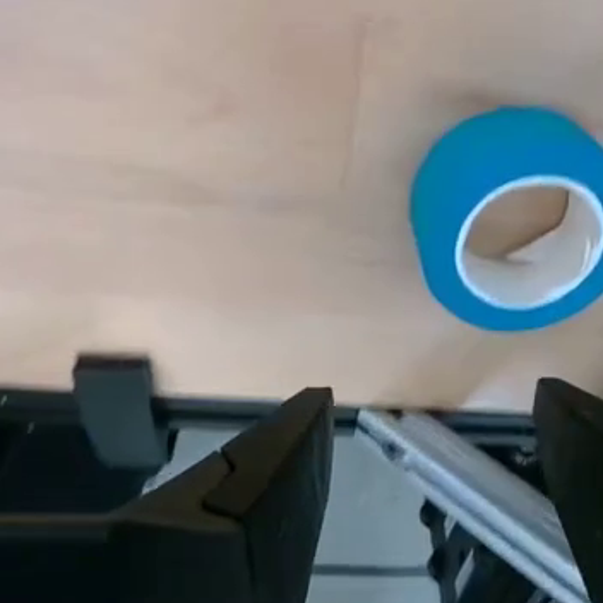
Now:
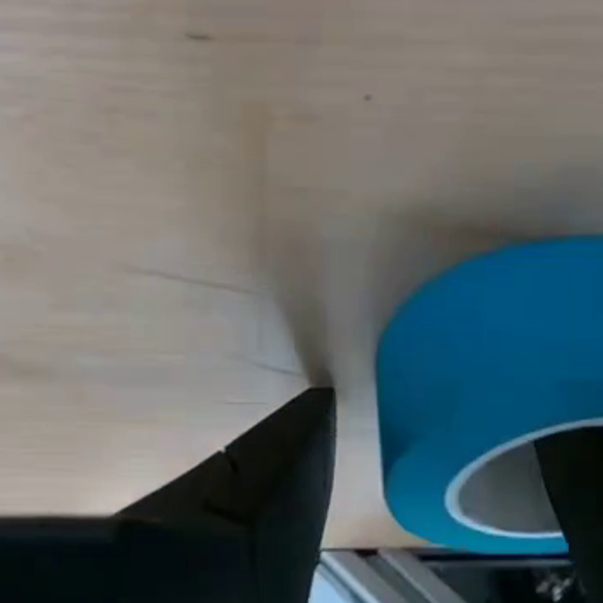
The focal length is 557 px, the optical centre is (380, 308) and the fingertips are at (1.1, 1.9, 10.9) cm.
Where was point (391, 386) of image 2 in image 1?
[418, 202]
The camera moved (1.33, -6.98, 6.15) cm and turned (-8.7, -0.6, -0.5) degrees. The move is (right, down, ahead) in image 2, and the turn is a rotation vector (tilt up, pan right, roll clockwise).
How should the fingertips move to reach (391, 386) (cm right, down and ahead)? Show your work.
In image 1: (418, 202)
Lens distortion: small
Corrected for the turn = (418, 202) rotated by (8.7, 0.6, 0.5) degrees = (427, 111)
Disparity in y = 111 − 386 = -275 px
Pixels from centre = 111 − 308 = -197 px
Depth = (focal length × move down − pixels from centre × move ahead) ÷ disparity = (557 × (-6.98) − (-197) × 6.15) ÷ (-275) = (-3887.86 − (-1211.55)) ÷ (-275) = -2676.31 ÷ (-275) = 9.7 cm
Right of the camera = (x − centre x) × depth ÷ focal length = (391 − 380) × 9.7 ÷ 557 = 0.2 cm
Down from the camera = (y − centre y) × depth ÷ focal length = (386 − 308) × 9.7 ÷ 557 = 1.4 cm
Offset = (right, down, depth) − fingertips = (0.2, 1.4, 9.7) − (1.1, 1.9, 10.9) = (-0.9, -0.5, -1.2) cm
Between the fingers? yes
